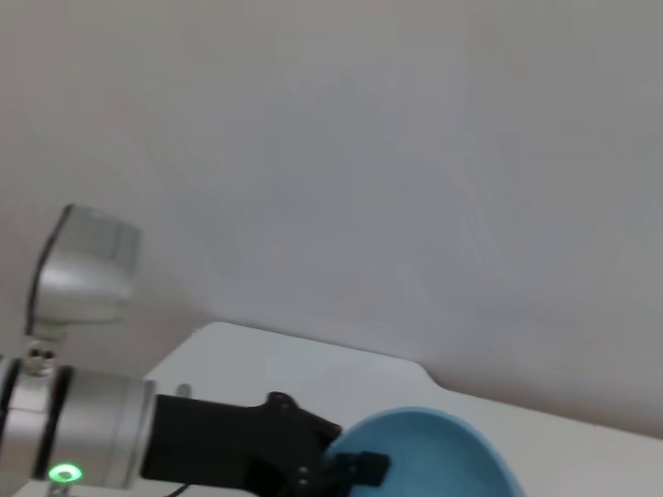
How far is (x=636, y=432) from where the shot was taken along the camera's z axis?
1.593 feet

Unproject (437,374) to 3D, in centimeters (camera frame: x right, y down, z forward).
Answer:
(9.6, 12.1, 61.0)

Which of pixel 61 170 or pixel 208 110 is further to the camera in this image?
pixel 61 170

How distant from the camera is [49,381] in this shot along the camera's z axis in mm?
343

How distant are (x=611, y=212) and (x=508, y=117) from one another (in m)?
0.086

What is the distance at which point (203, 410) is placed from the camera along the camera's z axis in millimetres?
380

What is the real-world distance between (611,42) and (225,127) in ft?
1.096

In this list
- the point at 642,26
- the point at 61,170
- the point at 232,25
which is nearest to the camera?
the point at 642,26

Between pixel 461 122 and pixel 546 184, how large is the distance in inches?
2.64

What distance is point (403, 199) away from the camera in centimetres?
48.9

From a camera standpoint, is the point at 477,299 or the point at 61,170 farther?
the point at 61,170

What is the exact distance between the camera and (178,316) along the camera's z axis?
34.70 inches

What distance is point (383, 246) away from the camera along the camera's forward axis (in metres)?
0.541

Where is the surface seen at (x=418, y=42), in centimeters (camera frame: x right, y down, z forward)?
(4.9, -12.8, 38.8)

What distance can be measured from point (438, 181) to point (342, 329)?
259 millimetres

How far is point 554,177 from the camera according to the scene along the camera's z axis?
0.395 metres

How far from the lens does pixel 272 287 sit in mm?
693

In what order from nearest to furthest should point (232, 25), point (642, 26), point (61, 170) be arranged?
1. point (642, 26)
2. point (232, 25)
3. point (61, 170)

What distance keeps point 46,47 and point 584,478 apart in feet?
2.025

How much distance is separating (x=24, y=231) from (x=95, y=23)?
54.8 cm

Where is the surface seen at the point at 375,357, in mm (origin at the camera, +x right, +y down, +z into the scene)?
(38, 112, 651)

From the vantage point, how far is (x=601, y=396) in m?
0.491
